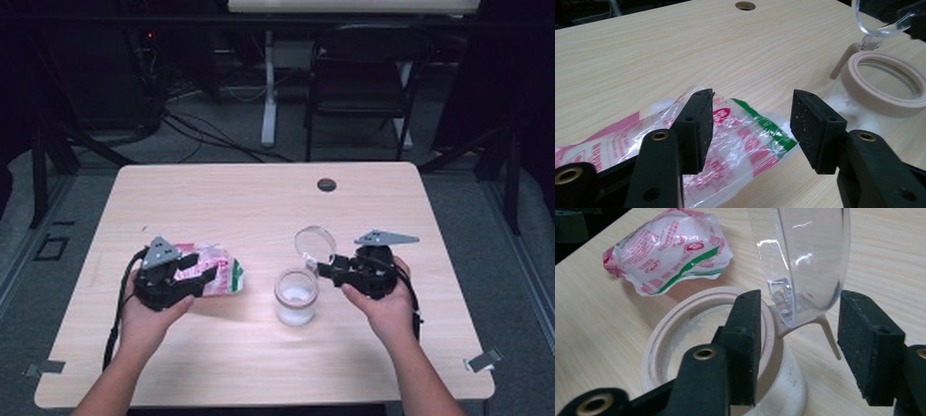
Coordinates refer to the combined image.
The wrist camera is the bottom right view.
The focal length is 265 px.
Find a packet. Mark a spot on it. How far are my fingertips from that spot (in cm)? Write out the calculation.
Where the fingertips would meet: at (798, 310), depth ≈ 11.2 cm
Packet: at (669, 247), depth ≈ 30.9 cm
Ahead = object depth - fingertip depth = 30.9 - 11.2 = 19.7 cm
Right of the fingertips ≈ -13.6 cm
Down from the fingertips ≈ -6.3 cm
Distance = √(ahead² + right² + down²) = √(19.7² + (-13.6)² + (-6.3)²) = 24.8 cm
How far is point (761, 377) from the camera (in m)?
0.111
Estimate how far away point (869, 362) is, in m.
0.076
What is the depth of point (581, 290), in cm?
37.6
